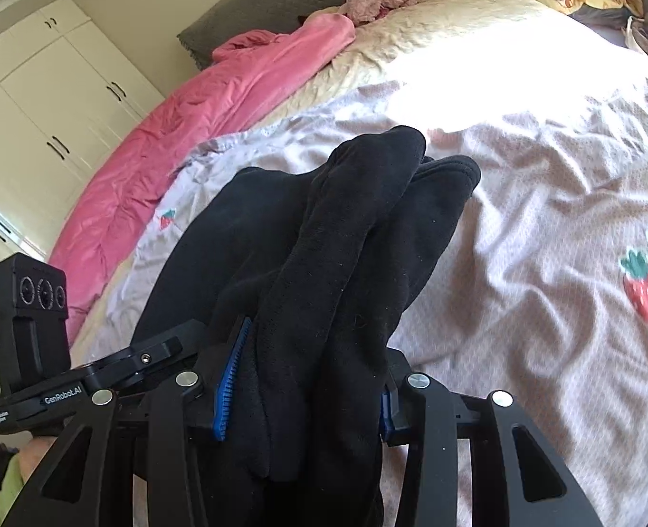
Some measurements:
The spot at pixel (x=305, y=330) or the spot at pixel (x=116, y=319): which one is farther away from the camera?
=> The spot at pixel (x=116, y=319)
How far off is the spot at pixel (x=519, y=219) from whoever took this picture?
=> 20.1cm
Determine whether the spot at pixel (x=522, y=253) is positioned at a distance of less than 10cm from the camera.
=> Nope
Looking at this photo, would you say the spot at pixel (x=499, y=247) is nearer to the camera than the spot at pixel (x=379, y=14)?
=> Yep
